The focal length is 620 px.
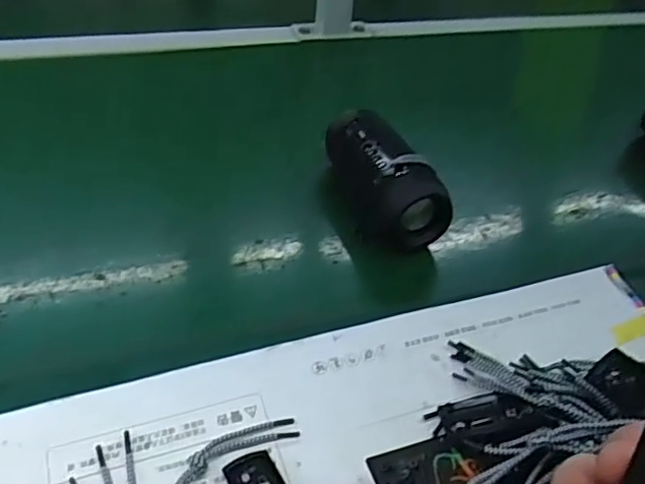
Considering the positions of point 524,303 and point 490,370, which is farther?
point 524,303

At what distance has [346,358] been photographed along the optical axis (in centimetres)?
43.3

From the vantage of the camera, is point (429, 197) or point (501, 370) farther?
point (429, 197)

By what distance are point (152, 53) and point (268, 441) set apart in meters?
0.625

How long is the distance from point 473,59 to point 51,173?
2.146 feet

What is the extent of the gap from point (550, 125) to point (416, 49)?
31.7 centimetres

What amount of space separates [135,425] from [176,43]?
608 mm

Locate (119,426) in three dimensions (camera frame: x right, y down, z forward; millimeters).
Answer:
(-124, 113, 379)

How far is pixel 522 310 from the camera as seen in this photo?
1.582 ft

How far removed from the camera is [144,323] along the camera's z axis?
485 millimetres

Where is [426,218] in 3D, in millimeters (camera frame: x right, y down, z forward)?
(90, -21, 535)

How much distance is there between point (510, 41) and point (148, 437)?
894 mm

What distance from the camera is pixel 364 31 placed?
869mm

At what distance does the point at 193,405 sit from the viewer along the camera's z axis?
0.398 metres

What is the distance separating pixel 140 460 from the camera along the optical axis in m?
0.370

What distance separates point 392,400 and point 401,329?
0.059 meters

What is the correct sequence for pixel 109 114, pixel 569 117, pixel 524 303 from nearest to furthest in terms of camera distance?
pixel 524 303 → pixel 109 114 → pixel 569 117

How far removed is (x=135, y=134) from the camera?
83.9cm

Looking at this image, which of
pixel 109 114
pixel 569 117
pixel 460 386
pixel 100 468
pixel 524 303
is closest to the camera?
pixel 100 468

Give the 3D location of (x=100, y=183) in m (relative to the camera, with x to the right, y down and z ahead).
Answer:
(-0.302, -0.079, 0.841)

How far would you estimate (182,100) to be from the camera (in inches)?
32.98

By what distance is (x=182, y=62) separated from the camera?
33.10 inches
